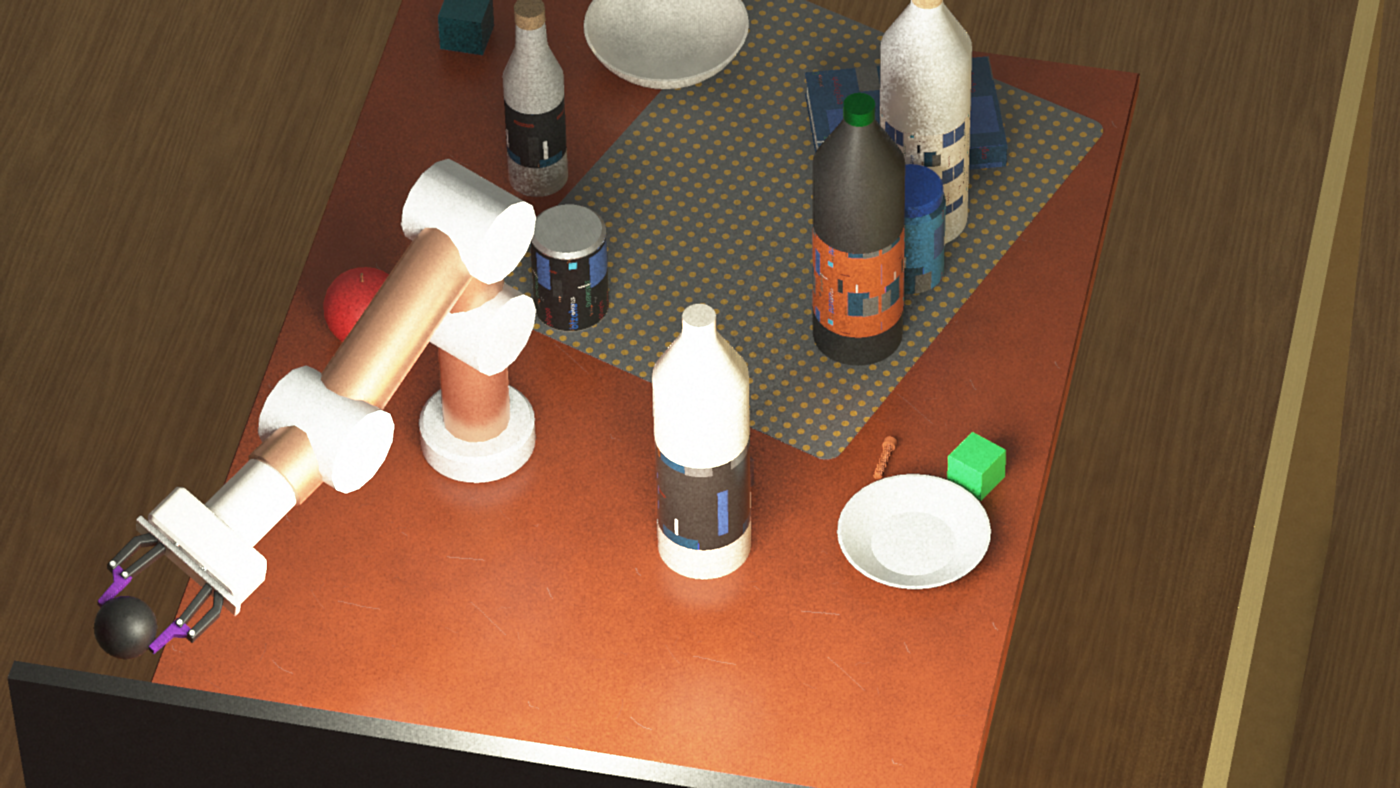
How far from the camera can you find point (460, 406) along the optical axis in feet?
17.273

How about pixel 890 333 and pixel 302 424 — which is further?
pixel 890 333

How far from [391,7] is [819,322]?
147.6cm

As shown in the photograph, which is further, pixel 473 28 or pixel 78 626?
pixel 78 626

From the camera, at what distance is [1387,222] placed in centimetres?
645.0

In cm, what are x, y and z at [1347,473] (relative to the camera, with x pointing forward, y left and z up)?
(618.4, -72.0, -8.8)

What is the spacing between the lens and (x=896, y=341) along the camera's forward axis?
5.410m

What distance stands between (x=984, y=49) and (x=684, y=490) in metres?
1.642

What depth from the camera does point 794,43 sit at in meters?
5.716

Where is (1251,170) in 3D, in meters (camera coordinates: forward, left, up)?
(6.512, -0.645, 0.262)

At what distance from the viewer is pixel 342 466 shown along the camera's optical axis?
5043 millimetres

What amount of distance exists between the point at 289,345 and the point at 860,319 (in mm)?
562

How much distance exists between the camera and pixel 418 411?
5.374 meters

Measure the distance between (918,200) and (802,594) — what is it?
0.431 m

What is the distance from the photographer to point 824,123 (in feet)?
18.345

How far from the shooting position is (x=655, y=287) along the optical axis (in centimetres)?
548.2

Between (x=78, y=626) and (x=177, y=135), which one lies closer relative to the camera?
(x=78, y=626)
